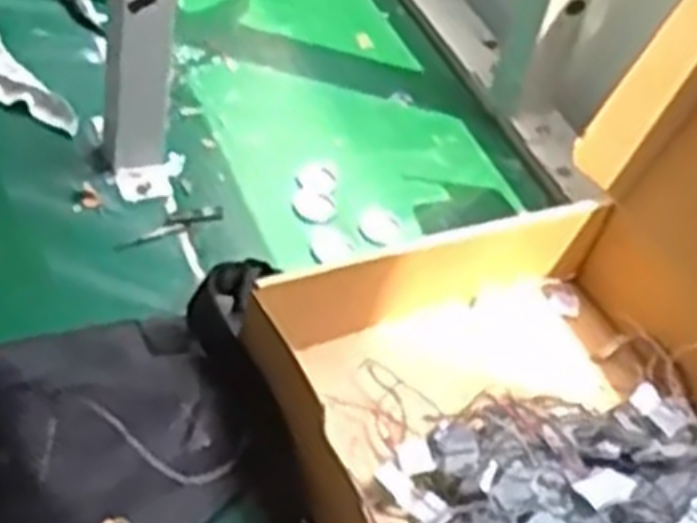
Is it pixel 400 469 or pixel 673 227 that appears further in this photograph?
pixel 673 227

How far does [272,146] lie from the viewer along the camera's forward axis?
101.0 centimetres

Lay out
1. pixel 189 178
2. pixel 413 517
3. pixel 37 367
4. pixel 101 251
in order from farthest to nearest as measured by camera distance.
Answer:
1. pixel 189 178
2. pixel 101 251
3. pixel 413 517
4. pixel 37 367

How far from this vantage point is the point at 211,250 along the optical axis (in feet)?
2.895

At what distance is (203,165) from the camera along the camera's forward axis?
3.180 feet

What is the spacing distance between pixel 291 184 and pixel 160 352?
270mm

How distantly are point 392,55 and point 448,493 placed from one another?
53.9cm

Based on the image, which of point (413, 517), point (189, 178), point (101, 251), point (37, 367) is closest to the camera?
point (37, 367)

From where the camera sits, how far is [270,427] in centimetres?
76.0

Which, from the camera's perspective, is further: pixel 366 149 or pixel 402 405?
pixel 366 149

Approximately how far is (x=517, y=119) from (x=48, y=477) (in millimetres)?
538

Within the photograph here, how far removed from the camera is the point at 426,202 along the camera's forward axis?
3.211 feet

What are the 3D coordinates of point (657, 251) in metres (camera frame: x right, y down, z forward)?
(0.219, -0.008, 0.884)

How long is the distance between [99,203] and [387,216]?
0.754 feet

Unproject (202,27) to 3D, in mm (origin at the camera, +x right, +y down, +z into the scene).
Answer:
(-143, -229, 1134)

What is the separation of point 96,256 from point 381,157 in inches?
10.78

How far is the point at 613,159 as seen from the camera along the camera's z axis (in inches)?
33.11

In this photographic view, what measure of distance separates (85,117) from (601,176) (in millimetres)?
414

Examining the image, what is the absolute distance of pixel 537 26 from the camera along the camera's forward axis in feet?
3.217

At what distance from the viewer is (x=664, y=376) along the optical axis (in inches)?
32.29

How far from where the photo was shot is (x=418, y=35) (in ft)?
3.850

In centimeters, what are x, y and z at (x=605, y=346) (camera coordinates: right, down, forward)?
(18.0, 5.9, 87.8)

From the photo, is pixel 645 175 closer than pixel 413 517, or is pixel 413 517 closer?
pixel 413 517
